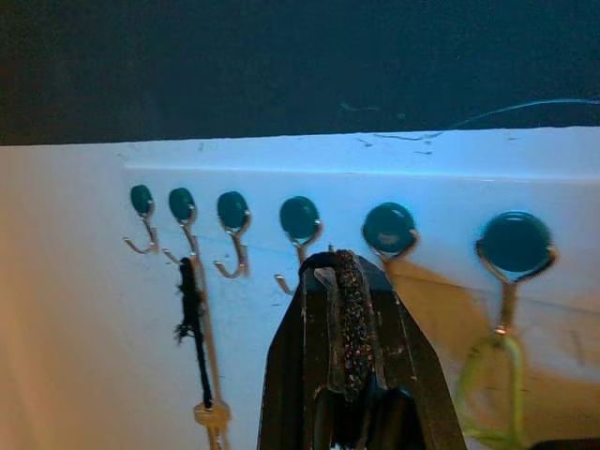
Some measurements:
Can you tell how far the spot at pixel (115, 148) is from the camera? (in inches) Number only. 10.1
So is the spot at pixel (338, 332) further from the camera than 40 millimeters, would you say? yes
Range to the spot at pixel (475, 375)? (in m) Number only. 0.129
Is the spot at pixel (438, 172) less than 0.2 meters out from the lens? yes
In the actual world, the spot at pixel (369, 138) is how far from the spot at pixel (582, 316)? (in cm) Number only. 8.7
